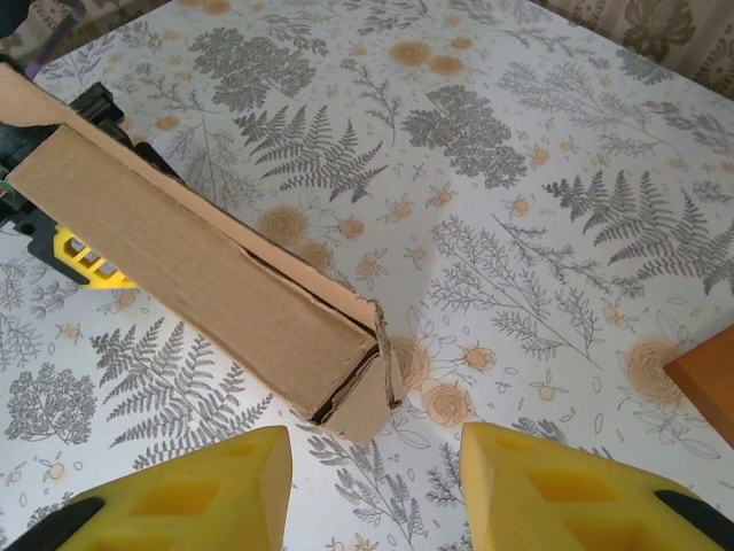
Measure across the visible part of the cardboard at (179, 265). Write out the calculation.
Physical size ≈ 4.4 cm
Opposite edges: (158, 298), (217, 208)
Size in pixels = √((217 − 158)² + (298 − 208)²) = 108 px
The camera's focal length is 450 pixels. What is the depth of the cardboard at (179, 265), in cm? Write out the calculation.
Depth = focal length × physical size ÷ size in pixels = 450 × 4.4 ÷ 108 = 18.3 cm
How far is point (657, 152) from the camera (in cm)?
38.0
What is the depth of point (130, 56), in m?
0.481
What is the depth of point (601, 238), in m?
0.343
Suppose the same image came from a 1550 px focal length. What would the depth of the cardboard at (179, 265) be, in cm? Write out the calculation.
Depth = focal length × physical size ÷ size in pixels = 1550 × 4.4 ÷ 108 = 63.1 cm
